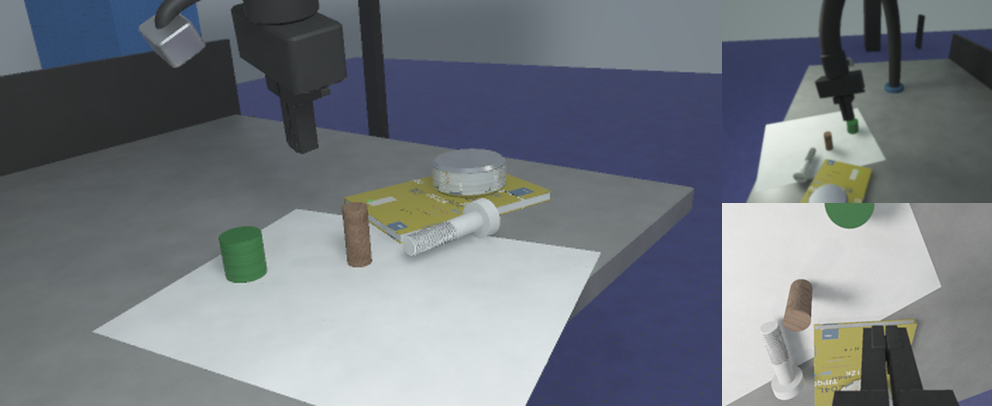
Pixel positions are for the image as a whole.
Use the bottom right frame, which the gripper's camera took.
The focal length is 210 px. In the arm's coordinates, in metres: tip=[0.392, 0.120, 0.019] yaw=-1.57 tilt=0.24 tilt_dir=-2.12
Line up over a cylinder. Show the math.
Cylinder: pixel (799, 306)
Going straight down, the gripper lands at: (859, 271)
Gap right in the image ≈ -0.063 m
Gap up in the image ≈ -0.002 m
Image right, in the arm's axes = (cos(yaw), sin(yaw)) = (cos(-1.57), sin(-1.57)) = (0.001, -1.000)
Image up, in the arm's axes = (-sin(yaw), cos(yaw)) = (1.000, 0.001)
Move = gap right × image right + gap up × image up = -0.063 × (0.001, -1.000) + (-0.002) × (1.000, 0.001) = (-0.002, 0.063) m
Goal = tip + move = (0.392, 0.120) + (-0.002, 0.063) = (0.390, 0.183) m
Length of the move = √((-0.002)² + 0.063²) = 0.063 m
Already lined up (within 0.02 m)? 0.063 ≥ 0.02, so no
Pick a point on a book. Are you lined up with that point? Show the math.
Book: pixel (842, 358)
Going straight down, the gripper lands at: (859, 271)
Gap right in the image ≈ -0.028 m
Gap up in the image ≈ -0.123 m
Image right, in the arm's axes = (cos(yaw), sin(yaw)) = (cos(-1.57), sin(-1.57)) = (0.001, -1.000)
Image up, in the arm's axes = (-sin(yaw), cos(yaw)) = (1.000, 0.001)
Move = gap right × image right + gap up × image up = -0.028 × (0.001, -1.000) + (-0.123) × (1.000, 0.001) = (-0.123, 0.028) m
Goal = tip + move = (0.392, 0.120) + (-0.123, 0.028) = (0.269, 0.148) m
Length of the move = √((-0.123)² + 0.028²) = 0.126 m
Lined up (within 0.02 m)? 0.126 ≥ 0.02, so no
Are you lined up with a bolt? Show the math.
Bolt: pixel (781, 363)
Going straight down, the gripper lands at: (859, 271)
Gap right in the image ≈ -0.099 m
Gap up in the image ≈ -0.094 m
Image right, in the arm's axes = (cos(yaw), sin(yaw)) = (cos(-1.57), sin(-1.57)) = (0.001, -1.000)
Image up, in the arm's axes = (-sin(yaw), cos(yaw)) = (1.000, 0.001)
Move = gap right × image right + gap up × image up = -0.099 × (0.001, -1.000) + (-0.094) × (1.000, 0.001) = (-0.094, 0.099) m
Goal = tip + move = (0.392, 0.120) + (-0.094, 0.099) = (0.298, 0.219) m
Length of the move = √((-0.094)² + 0.099²) = 0.137 m
Lined up (within 0.02 m)? 0.137 ≥ 0.02, so no
